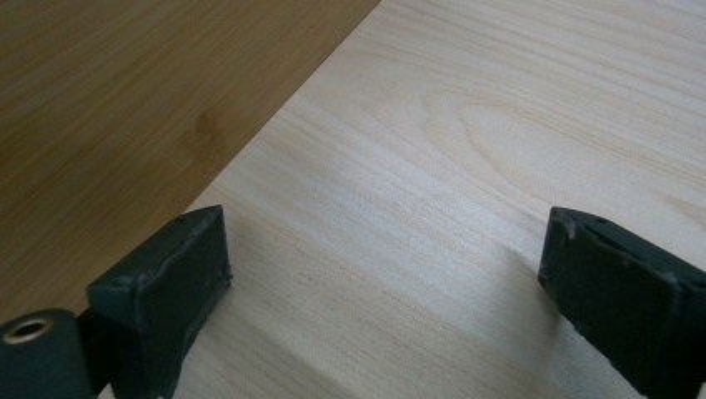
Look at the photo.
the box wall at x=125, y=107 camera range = 0.076 m
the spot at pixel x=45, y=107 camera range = 0.063 m
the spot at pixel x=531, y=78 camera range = 0.136 m
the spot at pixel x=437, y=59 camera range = 0.142 m
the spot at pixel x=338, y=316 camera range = 0.095 m
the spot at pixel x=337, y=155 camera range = 0.120 m
